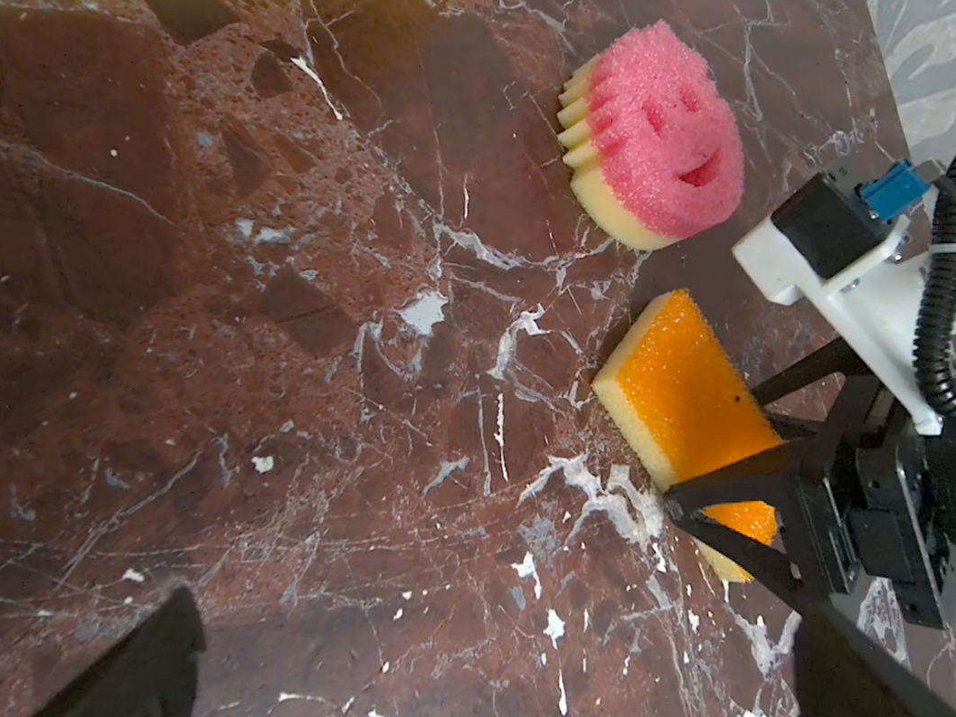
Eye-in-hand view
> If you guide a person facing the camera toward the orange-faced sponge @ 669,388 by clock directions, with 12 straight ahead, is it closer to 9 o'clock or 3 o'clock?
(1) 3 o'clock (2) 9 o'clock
2
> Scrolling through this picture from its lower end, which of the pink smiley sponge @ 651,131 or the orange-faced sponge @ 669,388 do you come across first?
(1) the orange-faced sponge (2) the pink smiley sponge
1
